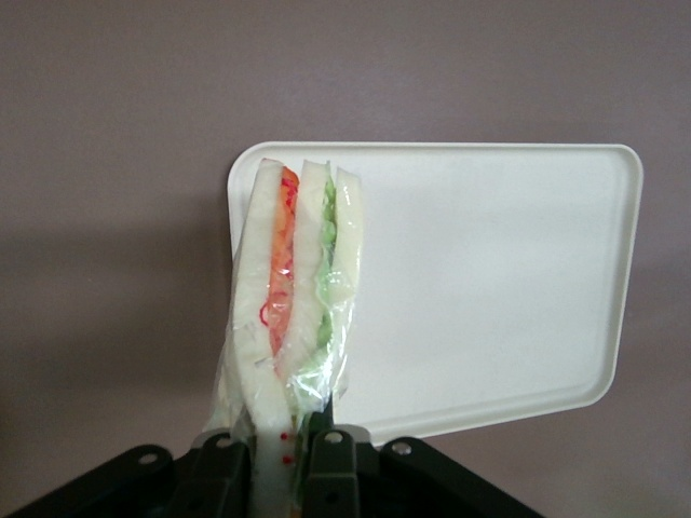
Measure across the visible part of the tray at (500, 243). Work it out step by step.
Physical size ≈ 27.0 cm
Edge pixels: (435, 144), (435, 434)
Size in pixels = 434 - 144 = 290 px
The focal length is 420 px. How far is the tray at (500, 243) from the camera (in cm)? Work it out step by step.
Depth = focal length * physical size / size in pixels = 420 * 27.0 / 290 = 39.1 cm
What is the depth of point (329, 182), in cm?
17.7
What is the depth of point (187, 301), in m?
0.321
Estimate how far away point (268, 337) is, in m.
0.139
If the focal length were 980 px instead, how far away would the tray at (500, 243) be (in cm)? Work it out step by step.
Depth = focal length * physical size / size in pixels = 980 * 27.0 / 290 = 91.2 cm
